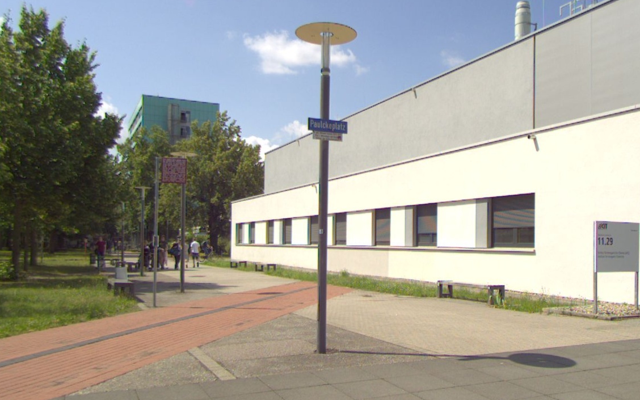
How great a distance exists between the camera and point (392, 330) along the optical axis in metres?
8.77

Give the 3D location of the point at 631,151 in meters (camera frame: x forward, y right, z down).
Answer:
(12.47, 7.10, -1.07)

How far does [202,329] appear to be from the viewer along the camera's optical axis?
895 cm

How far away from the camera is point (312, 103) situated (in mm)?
7037

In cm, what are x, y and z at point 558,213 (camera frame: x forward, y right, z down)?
(1431, 624, 32)

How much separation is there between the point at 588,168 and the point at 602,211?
43.8 inches

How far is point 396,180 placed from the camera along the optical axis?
71.5 ft

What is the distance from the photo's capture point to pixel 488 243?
17.1 metres

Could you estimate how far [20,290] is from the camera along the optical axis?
1485 cm

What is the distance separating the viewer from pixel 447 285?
50.6ft

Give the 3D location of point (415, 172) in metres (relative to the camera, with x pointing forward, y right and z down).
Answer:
(20.62, 3.53, -0.99)

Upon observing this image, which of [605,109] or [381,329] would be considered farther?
[605,109]

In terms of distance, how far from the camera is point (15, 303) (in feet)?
37.9

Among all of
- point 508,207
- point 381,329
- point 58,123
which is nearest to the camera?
point 381,329

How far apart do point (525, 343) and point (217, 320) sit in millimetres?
5326

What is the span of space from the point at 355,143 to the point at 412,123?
18.1ft

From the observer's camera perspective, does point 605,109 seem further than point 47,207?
No

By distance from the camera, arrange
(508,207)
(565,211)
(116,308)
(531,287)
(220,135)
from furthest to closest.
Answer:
(220,135)
(508,207)
(531,287)
(565,211)
(116,308)

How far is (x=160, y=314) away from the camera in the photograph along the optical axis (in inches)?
425

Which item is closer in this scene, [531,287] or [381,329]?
[381,329]

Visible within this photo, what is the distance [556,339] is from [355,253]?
17.0 meters

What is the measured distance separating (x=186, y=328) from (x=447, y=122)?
16.0 metres

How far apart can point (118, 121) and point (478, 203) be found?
1261cm
